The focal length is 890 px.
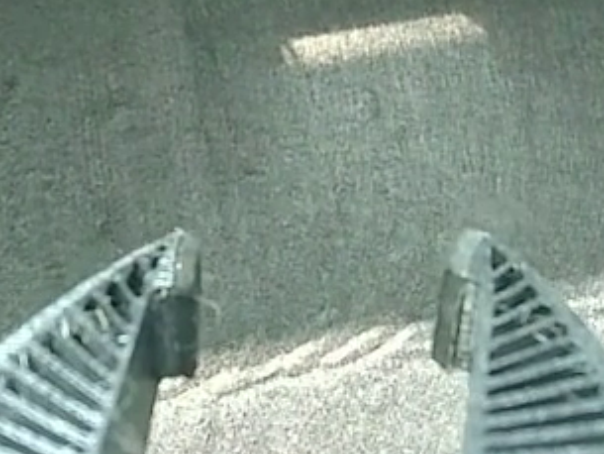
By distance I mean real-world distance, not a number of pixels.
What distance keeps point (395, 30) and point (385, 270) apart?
94 mm

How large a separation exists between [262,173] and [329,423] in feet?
0.294

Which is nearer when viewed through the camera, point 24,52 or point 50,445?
point 50,445

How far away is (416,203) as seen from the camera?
13.00 inches

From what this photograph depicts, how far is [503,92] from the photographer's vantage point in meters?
0.344

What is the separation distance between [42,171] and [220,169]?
0.064 metres

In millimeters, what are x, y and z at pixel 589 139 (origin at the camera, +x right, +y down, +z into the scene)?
(109, -33, 343)

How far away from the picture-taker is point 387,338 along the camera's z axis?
318 mm

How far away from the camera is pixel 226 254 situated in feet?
1.044

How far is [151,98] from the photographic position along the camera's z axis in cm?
32.8

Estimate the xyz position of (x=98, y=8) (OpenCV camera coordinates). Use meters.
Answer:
(-0.078, -0.084, 0.334)

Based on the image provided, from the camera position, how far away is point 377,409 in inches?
12.33

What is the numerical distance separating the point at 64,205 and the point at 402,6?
15.1cm

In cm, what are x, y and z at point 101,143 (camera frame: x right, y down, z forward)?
(-7.3, -3.0, 32.2)

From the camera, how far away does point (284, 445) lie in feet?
1.007

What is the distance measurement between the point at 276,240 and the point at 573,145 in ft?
0.391

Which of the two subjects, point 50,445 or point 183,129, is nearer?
point 50,445

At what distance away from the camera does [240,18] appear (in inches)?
13.34

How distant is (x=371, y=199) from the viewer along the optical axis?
328 mm
